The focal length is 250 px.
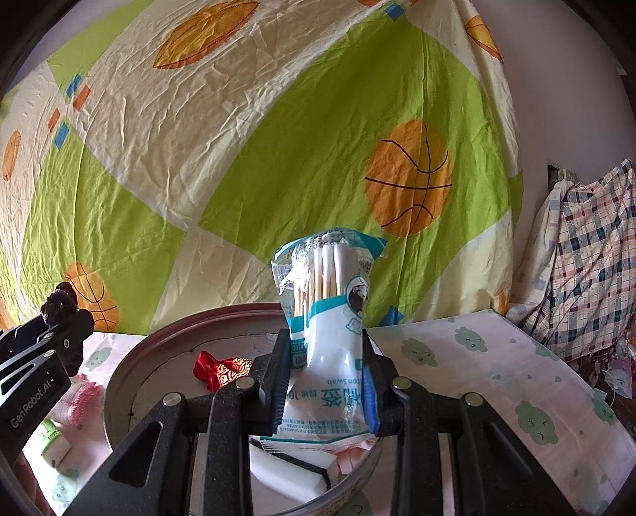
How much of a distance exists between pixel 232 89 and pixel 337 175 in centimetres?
17.7

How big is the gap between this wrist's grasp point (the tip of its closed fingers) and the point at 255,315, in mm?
209

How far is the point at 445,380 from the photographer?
0.775ft

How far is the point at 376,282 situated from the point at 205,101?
1.107 ft

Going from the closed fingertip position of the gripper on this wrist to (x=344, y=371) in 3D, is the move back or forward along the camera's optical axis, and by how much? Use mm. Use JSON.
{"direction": "back", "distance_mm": 36}

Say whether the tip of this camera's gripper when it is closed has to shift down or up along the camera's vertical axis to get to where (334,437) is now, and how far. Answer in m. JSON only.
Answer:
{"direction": "down", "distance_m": 0.027}

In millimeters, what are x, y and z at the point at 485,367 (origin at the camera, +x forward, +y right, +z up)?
(240, 208, -119)

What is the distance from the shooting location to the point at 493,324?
0.326 m

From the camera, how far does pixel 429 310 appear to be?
0.367 m

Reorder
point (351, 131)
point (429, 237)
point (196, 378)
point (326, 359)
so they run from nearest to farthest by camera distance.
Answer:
1. point (326, 359)
2. point (196, 378)
3. point (351, 131)
4. point (429, 237)

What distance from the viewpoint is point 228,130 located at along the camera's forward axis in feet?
0.777

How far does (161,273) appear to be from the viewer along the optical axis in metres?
0.297

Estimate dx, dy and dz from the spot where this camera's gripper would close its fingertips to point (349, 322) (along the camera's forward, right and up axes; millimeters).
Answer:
(-29, 11, 16)

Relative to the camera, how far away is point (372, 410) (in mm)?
71

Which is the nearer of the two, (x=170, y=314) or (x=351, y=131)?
(x=351, y=131)

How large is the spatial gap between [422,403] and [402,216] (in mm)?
285

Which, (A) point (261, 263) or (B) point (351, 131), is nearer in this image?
(B) point (351, 131)

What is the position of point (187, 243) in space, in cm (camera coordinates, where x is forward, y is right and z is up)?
(28.7, -17.6, 3.9)

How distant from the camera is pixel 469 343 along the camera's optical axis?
0.960ft

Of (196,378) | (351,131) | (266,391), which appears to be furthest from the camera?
(351,131)

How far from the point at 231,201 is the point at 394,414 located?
0.285 m

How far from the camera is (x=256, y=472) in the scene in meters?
0.100

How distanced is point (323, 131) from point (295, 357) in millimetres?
275

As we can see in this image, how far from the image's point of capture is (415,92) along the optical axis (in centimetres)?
25.2

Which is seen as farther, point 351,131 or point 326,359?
point 351,131

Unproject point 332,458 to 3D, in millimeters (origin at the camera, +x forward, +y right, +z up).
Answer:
(109, 7, -104)

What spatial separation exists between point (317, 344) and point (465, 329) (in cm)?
32.9
